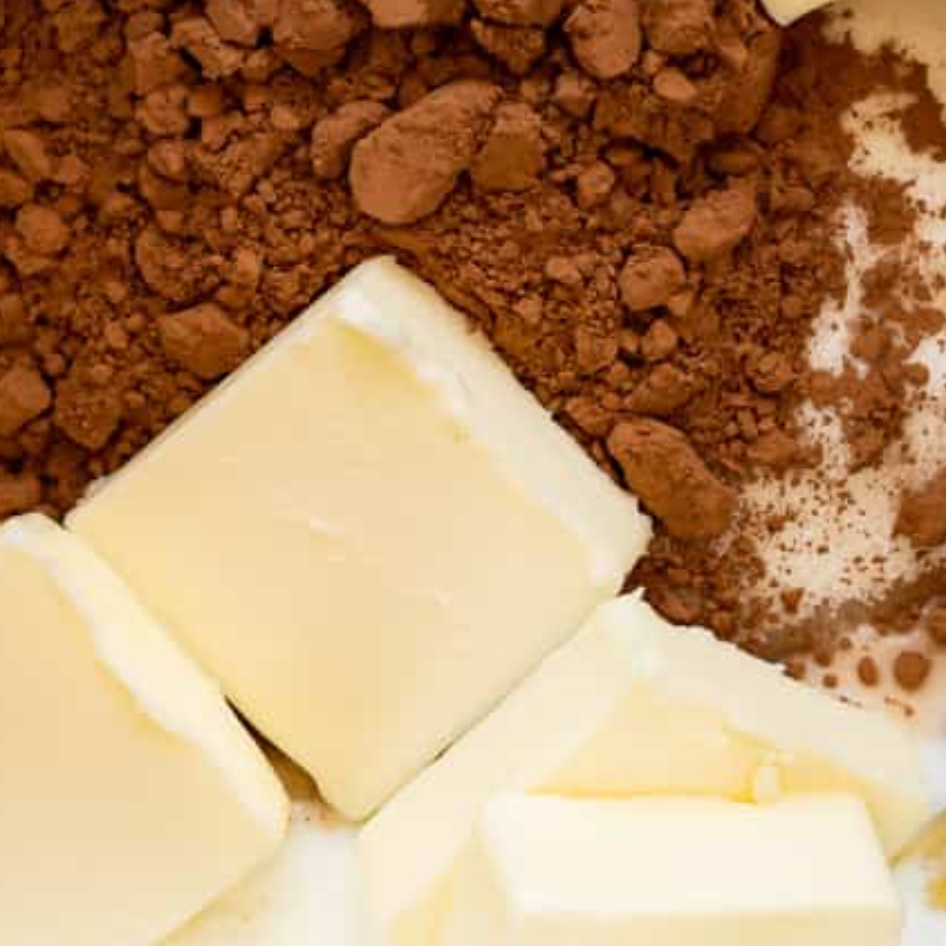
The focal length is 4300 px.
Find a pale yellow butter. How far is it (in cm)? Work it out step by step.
Location: (368, 530)
Edge pixels: (117, 570), (615, 483)
Apparent size = sqrt((615 - 117)**2 + (570 - 483)**2) = 506 px
Real size ~ 4.3 cm
Distance from the camera = focal length * real size / apparent size = 4300 * 4.3 / 506 = 36.5 cm
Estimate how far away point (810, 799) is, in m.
0.365
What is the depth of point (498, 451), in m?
0.364
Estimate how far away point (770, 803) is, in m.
0.364
